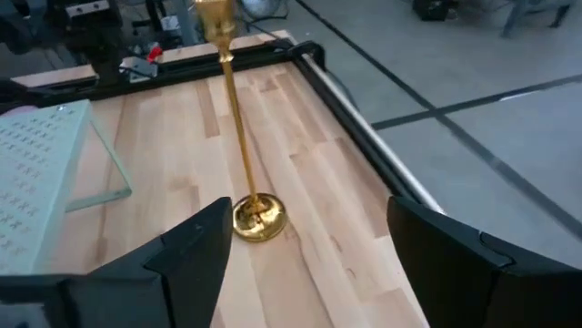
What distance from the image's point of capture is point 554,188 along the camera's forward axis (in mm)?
1459

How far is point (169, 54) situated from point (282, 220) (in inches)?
21.65

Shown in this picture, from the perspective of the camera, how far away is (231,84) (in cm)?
23.0

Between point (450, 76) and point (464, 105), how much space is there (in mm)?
395

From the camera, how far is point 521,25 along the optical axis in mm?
2909

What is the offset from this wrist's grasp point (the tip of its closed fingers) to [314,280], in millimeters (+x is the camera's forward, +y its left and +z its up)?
(187, -16, -98)

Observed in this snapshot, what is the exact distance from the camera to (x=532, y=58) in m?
2.415

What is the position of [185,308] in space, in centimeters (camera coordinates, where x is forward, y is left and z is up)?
(6.7, 2.4, -3.3)

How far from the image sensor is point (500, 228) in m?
1.320

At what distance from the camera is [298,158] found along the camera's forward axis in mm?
424

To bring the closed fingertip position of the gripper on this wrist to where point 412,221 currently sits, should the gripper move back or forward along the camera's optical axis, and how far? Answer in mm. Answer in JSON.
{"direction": "back", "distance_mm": 20}

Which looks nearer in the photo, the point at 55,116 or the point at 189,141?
the point at 55,116

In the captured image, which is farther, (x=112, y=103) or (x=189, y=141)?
(x=112, y=103)

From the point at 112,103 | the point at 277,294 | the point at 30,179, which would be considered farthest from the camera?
the point at 112,103

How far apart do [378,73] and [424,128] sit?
0.757 m

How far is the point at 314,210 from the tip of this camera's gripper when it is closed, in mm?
253

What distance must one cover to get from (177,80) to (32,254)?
0.486 m

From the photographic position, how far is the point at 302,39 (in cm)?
296.6

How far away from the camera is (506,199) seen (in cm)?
143.1

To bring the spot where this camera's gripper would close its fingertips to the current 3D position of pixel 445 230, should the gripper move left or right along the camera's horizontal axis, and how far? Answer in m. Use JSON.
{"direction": "right", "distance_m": 0.030}

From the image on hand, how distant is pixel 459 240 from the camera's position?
0.070 metres

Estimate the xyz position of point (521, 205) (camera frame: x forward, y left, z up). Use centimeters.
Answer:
(140.1, -112.0, -19.8)

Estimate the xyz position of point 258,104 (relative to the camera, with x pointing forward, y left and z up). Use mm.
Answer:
(533, 53, 107)

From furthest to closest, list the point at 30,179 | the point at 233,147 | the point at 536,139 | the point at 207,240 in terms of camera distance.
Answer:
the point at 536,139 > the point at 233,147 > the point at 30,179 > the point at 207,240

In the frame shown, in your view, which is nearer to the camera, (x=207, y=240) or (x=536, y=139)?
(x=207, y=240)

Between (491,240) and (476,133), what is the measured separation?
2.049 meters

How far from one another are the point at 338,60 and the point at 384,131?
1.038m
